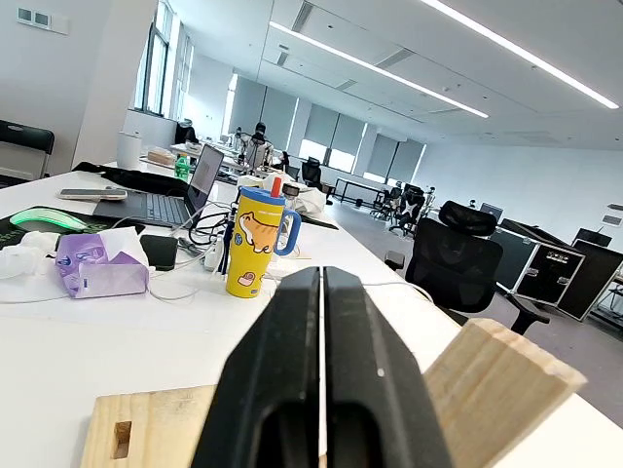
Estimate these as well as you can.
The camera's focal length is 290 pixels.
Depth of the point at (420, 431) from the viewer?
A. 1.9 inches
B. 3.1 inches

A.

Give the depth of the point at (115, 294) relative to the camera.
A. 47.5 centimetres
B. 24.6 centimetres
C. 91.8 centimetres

A.

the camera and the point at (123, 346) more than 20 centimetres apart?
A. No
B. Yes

B.

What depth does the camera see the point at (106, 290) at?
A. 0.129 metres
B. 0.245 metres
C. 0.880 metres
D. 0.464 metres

D.

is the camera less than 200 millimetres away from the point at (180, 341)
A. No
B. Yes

A.

